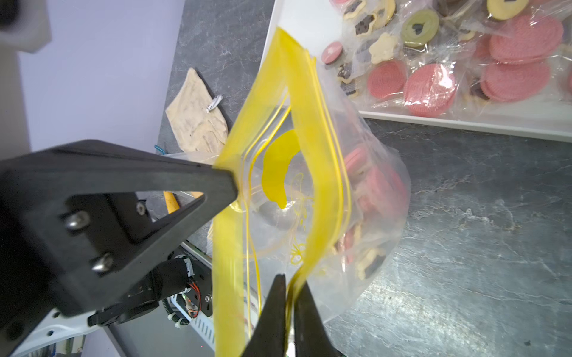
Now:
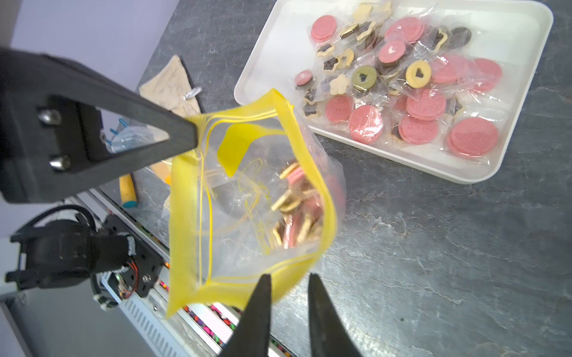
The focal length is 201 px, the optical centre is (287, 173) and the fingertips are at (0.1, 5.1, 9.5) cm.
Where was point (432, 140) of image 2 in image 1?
[541, 89]
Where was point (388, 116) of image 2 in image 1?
[463, 72]
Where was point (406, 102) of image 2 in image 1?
[490, 45]
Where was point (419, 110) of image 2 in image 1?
[517, 50]
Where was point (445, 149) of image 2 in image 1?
[566, 99]
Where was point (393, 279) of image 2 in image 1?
[504, 289]
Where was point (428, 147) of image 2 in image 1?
[535, 102]
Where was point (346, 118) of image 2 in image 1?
[398, 89]
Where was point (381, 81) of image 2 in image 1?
[446, 26]
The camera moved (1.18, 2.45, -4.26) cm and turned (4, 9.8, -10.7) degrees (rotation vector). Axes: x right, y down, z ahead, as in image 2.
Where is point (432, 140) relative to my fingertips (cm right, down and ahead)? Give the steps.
In image 1: (541, 89)
Lens distortion: small
Corrected for the turn = (541, 89) rotated by (-4, -9.8, 10.7) degrees = (471, 154)
Parallax in x = 471 - 432 = 39 px
Pixels from centre = 471 - 287 = 184 px
Depth = (focal length * move right - pixels from centre * move ahead) / parallax = (201 * 1.18 - 184 * (-4.26)) / 39 = (237.18 - (-783.84)) / 39 = 1021.02 / 39 = 26.2 cm
Right of the camera: about 19.0 cm
Down from the camera: about -4.0 cm
From the fingertips = (right, down, depth) - fingertips = (19.0, -4.0, 26.2) - (0.1, 5.1, 9.5) = (18.9, -9.1, 16.7) cm
If I closed now, would that point be between the fingertips? no
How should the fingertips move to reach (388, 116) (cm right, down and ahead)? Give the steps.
In image 1: (463, 72)
Lens distortion: small
Corrected for the turn = (463, 72) rotated by (-4, -9.8, 10.7) degrees = (418, 126)
Parallax in x = 418 - 388 = 30 px
Pixels from centre = 418 - 287 = 131 px
Depth = (focal length * move right - pixels from centre * move ahead) / parallax = (201 * 1.18 - 131 * (-4.26)) / 30 = (237.18 - (-558.06)) / 30 = 795.24 / 30 = 26.5 cm
Right of the camera: about 13.3 cm
Down from the camera: about -7.0 cm
From the fingertips = (right, down, depth) - fingertips = (13.3, -7.0, 26.5) - (0.1, 5.1, 9.5) = (13.2, -12.1, 17.0) cm
If I closed now, would that point be between the fingertips? no
